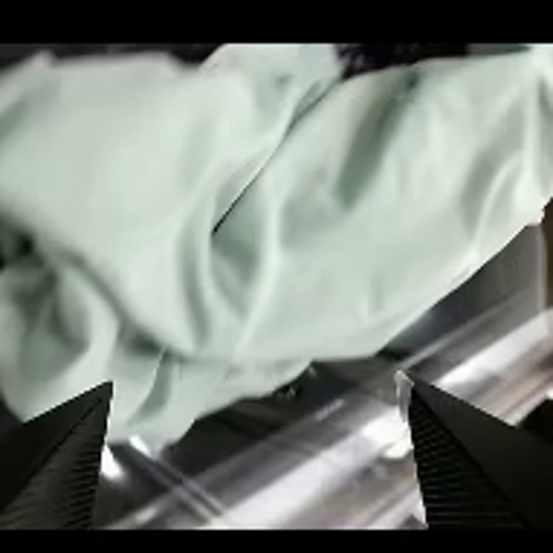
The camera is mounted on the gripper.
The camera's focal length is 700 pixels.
The surface at [146, 224] and the surface at [314, 111]: how much farther off is the second one?
A. 14.8 cm B. 21.6 cm C. 10.1 cm D. 7.0 cm
D.
Please report how much more distance separates the camera from the surface at [319, 418] than from the surface at [227, 415].
A. 6.7 cm B. 14.4 cm C. 3.1 cm
A.
how far away is the surface at [496, 354] from the camera in this shot
A. 65.4 cm B. 35.2 cm
A.
closer one? the surface at [24, 88] / the surface at [241, 273]
A. the surface at [24, 88] B. the surface at [241, 273]
A.
